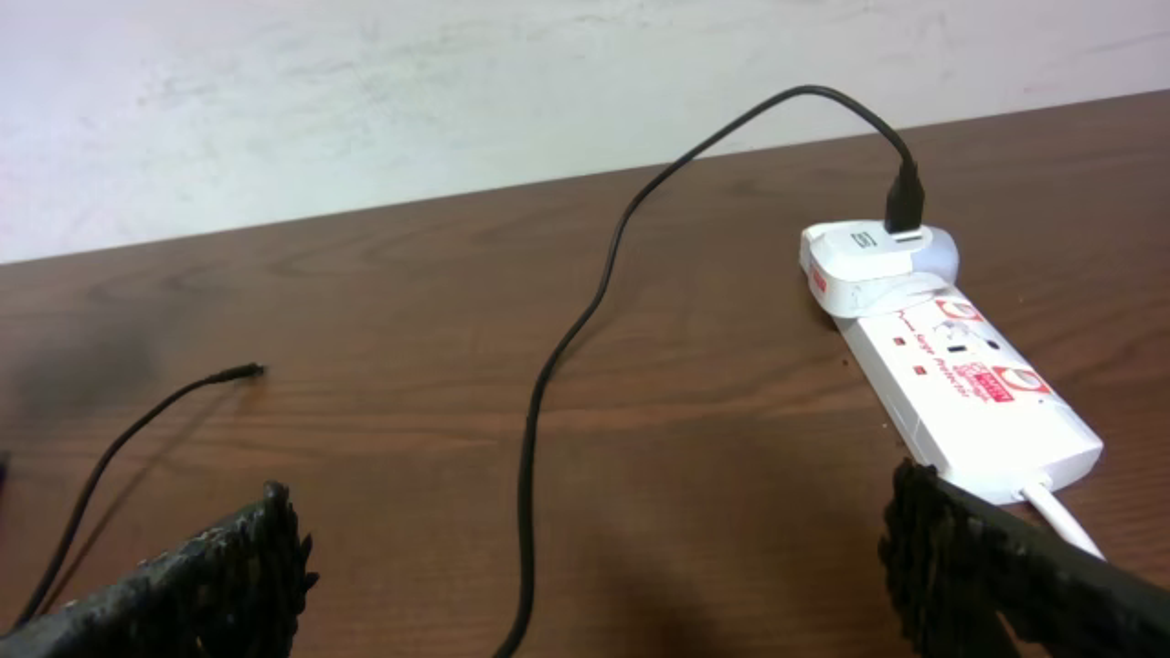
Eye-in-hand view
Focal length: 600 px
how big is the socket lengthwise
Use inches. No need to be exact.
In real life, the socket is about 4 inches long.
What is the distance between the camera and the socket (inches)? No need to be exact.
Measured from the camera, the socket is 11 inches away.
